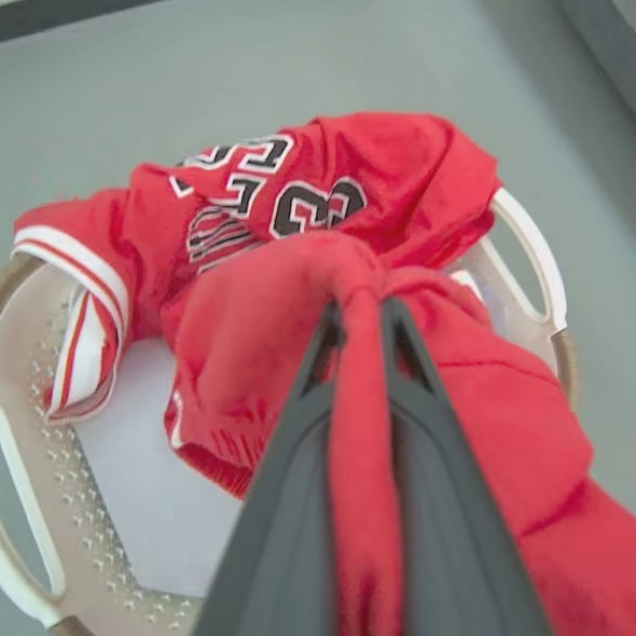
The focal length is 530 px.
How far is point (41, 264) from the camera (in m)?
0.273
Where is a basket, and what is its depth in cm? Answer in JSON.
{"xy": [93, 602], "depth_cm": 24.9}
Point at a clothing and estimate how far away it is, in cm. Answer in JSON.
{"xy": [381, 176], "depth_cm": 32.7}
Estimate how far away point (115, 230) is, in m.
0.277
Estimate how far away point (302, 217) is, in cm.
34.5
